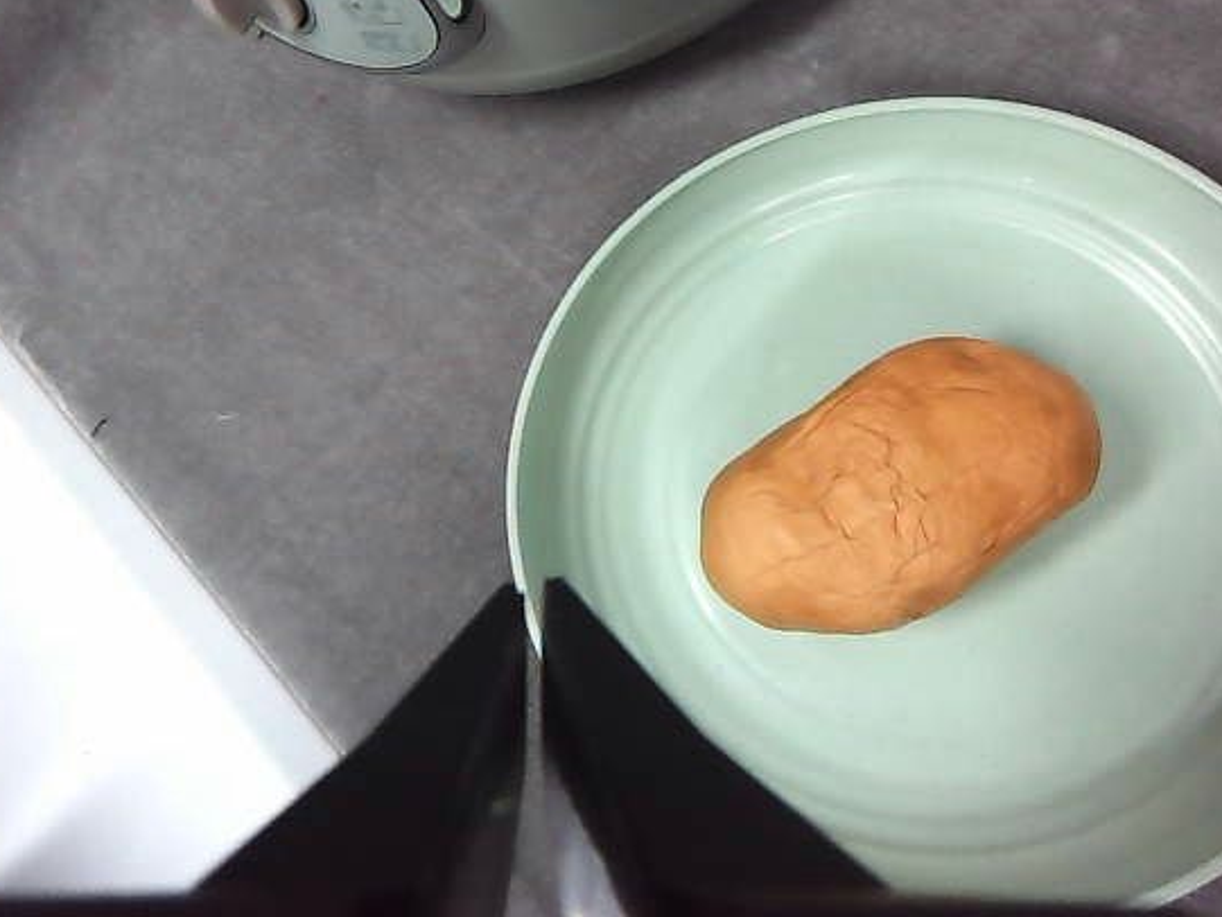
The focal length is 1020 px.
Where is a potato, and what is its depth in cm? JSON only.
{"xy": [859, 520], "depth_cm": 21.9}
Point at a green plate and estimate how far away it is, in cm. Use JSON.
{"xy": [1031, 741], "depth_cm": 24.0}
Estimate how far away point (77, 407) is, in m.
0.369
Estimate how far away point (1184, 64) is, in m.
0.274
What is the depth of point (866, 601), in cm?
21.9
